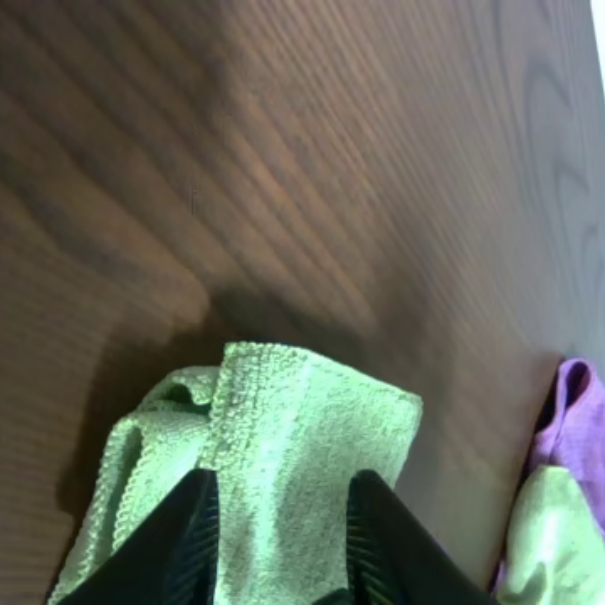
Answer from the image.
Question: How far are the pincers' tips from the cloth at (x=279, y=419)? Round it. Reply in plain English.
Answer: The cloth at (x=279, y=419) sits 3 in from the gripper's fingertips.

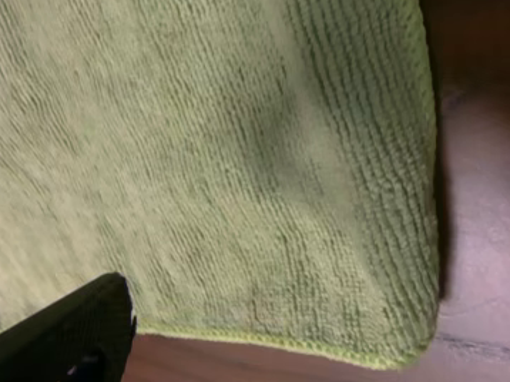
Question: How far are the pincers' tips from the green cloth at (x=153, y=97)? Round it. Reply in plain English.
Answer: The green cloth at (x=153, y=97) sits 3 in from the gripper's fingertips.

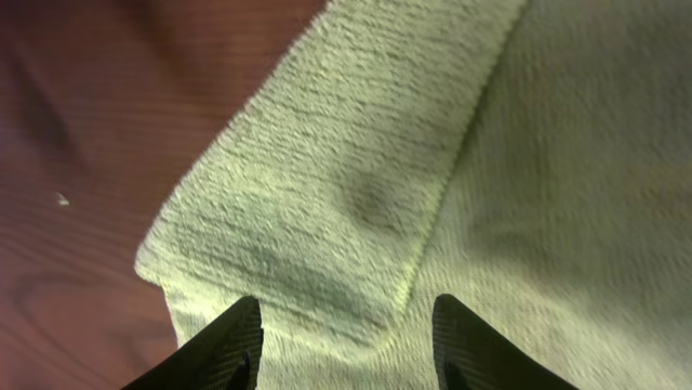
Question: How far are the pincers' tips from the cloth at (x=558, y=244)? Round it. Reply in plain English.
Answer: The cloth at (x=558, y=244) sits 3 in from the gripper's fingertips.

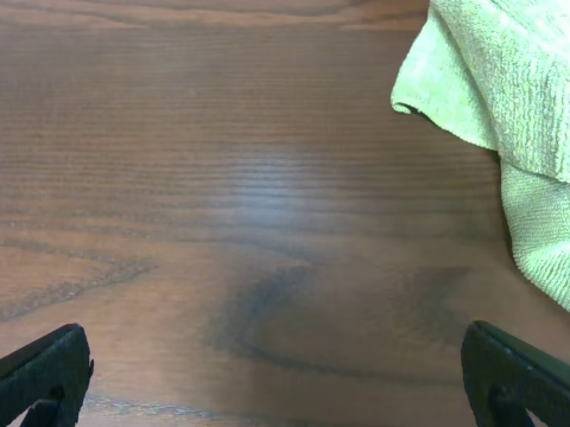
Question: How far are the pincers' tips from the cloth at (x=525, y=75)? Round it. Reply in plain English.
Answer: The cloth at (x=525, y=75) sits 7 in from the gripper's fingertips.

